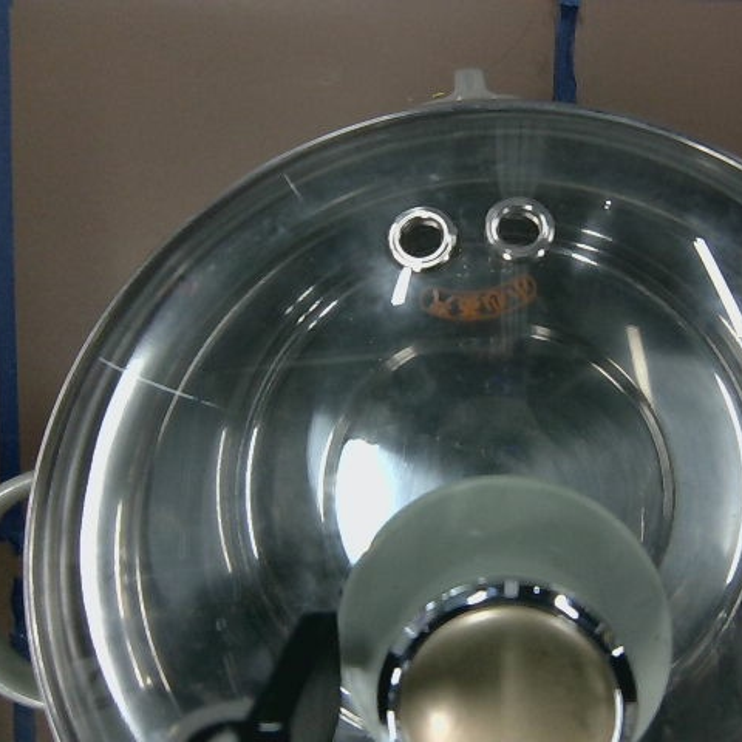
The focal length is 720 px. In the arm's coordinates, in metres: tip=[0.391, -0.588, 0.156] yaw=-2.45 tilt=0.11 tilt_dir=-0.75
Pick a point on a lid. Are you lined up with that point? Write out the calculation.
Lid: at (456, 309)
Going straight down, the gripper lands at: (532, 629)
Error right in the image: about -0.020 m
Error up in the image: about 0.079 m
Image right, in the arm's axes = (cos(yaw), sin(yaw)) = (cos(-2.45), sin(-2.45)) = (-0.770, -0.638)
Image up, in the arm's axes = (-sin(yaw), cos(yaw)) = (0.638, -0.770)
Move = error right * image right + error up * image up = -0.020 * (-0.770, -0.638) + 0.079 * (0.638, -0.770) = (0.066, -0.048) m
New position = tip + move = (0.391, -0.588) + (0.066, -0.048) = (0.457, -0.636) m
Distance to move = sqrt(0.066^2 + (-0.048)^2) = 0.082 m
Lined up (within 0.02 m)? 0.082 >= 0.02, so no
